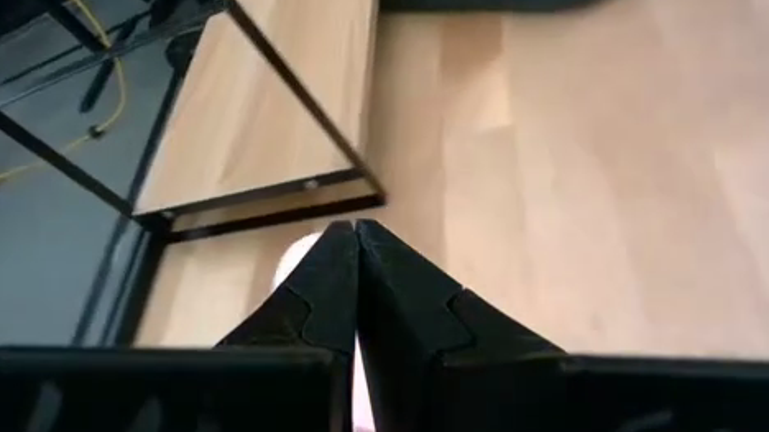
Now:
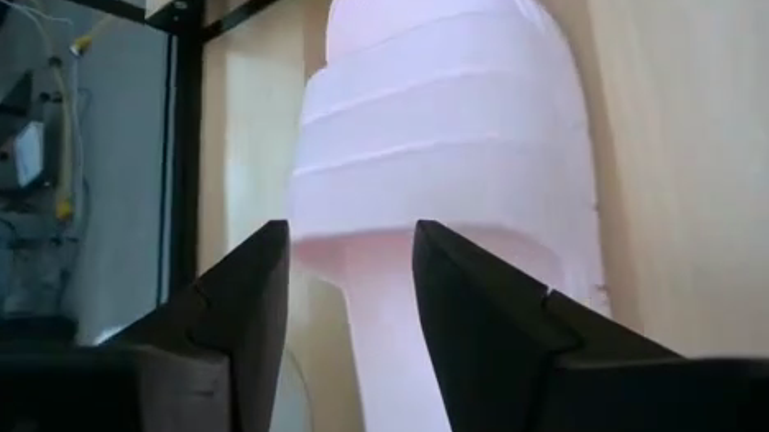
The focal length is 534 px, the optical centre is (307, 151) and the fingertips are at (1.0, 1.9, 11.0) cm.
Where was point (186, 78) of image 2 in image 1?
[146, 267]
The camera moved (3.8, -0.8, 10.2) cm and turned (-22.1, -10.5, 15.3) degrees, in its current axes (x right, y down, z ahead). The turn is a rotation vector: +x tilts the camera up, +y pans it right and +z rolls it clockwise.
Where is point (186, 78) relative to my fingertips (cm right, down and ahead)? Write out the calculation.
Match in image 1: (146, 267)
Lens distortion: small
Corrected for the turn = (146, 267) rotated by (22.1, 10.5, -15.3) degrees = (257, 84)
Parallax in x = 257 - 186 = 71 px
Pixels from centre = 257 - 307 = -50 px
Depth = (focal length × move right - pixels from centre × move ahead) / parallax = (534 × 3.8 - (-50) × 10.2) / 71 = (2029.2 - (-510)) / 71 = 2539.2 / 71 = 35.8 cm
Right of the camera = (x - centre x) × depth / focal length = (186 - 307) × 35.8 / 534 = -8.1 cm
Down from the camera = (y - centre y) × depth / focal length = (78 - 151) × 35.8 / 534 = -4.9 cm
Offset = (right, down, depth) - fingertips = (-8.1, -4.9, 35.8) - (1.0, 1.9, 11.0) = (-9.1, -6.8, 24.8) cm
Between the fingers? no
